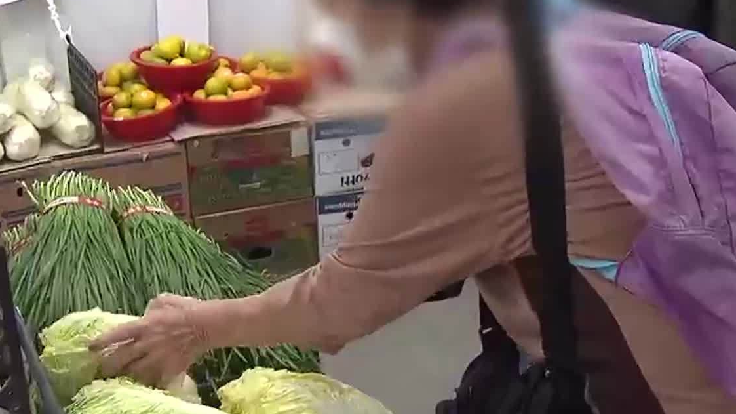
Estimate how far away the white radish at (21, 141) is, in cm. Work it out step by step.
Endpoints: (19, 115), (19, 162)
True size: about 9.9 cm
Size in pixels = 162 - 115 = 47 px
Focal length: about 1100 px
Distance from the camera = focal length * true size / size in pixels = 1100 * 9.9 / 47 = 231.7 cm
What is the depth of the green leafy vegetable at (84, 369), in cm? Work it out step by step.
Endpoints: (48, 378), (191, 378)
True size: about 13.3 cm
Size in pixels = 191 - 48 = 143 px
Distance from the camera = focal length * true size / size in pixels = 1100 * 13.3 / 143 = 102.3 cm
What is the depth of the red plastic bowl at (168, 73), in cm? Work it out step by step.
Endpoints: (130, 60), (214, 67)
True size: about 13.0 cm
Size in pixels = sqrt((214 - 130)^2 + (67 - 60)^2) = 84 px
Distance from the camera = focal length * true size / size in pixels = 1100 * 13.0 / 84 = 170.2 cm
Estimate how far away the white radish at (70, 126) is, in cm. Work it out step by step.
Endpoints: (57, 119), (94, 141)
True size: about 9.1 cm
Size in pixels = sqrt((94 - 57)^2 + (141 - 119)^2) = 43 px
Distance from the camera = focal length * true size / size in pixels = 1100 * 9.1 / 43 = 232.8 cm
